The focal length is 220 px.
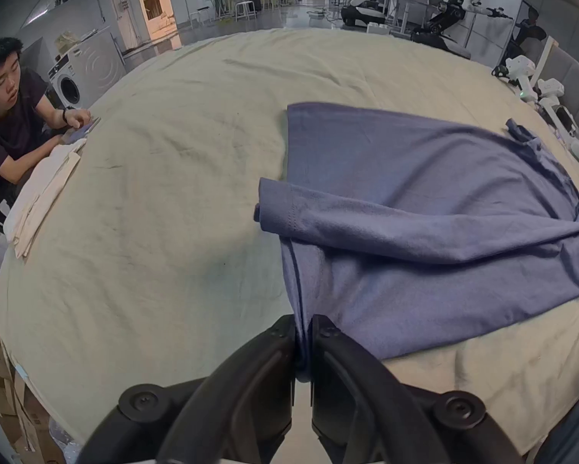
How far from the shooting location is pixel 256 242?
0.187 metres

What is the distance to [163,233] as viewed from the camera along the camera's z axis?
19.8 cm

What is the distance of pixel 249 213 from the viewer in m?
0.201

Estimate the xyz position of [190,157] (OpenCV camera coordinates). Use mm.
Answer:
(-125, -92, 245)

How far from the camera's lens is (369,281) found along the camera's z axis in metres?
0.165

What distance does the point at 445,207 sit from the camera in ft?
0.612

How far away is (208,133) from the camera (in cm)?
26.4

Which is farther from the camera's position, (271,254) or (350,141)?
(350,141)

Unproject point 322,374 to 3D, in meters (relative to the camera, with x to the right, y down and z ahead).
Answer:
(0.013, 0.058, 0.076)

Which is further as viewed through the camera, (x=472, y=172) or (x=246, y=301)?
(x=472, y=172)

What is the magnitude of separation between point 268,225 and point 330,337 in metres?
0.086

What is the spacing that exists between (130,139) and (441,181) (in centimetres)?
47.0

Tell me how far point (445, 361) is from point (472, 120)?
40.1 centimetres

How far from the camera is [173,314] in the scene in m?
0.162

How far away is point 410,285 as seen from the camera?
161 millimetres

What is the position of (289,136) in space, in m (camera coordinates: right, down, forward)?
(-0.002, -0.114, 0.245)

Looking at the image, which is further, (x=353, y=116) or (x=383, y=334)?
(x=353, y=116)

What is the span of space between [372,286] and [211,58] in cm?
65.8

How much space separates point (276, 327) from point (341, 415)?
49mm

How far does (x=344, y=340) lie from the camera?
81 mm

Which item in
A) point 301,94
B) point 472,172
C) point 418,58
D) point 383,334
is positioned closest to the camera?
point 383,334

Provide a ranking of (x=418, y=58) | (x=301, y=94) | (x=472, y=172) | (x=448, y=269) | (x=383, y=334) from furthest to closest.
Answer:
(x=418, y=58) > (x=301, y=94) > (x=472, y=172) > (x=448, y=269) > (x=383, y=334)

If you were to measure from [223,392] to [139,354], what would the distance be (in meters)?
0.160
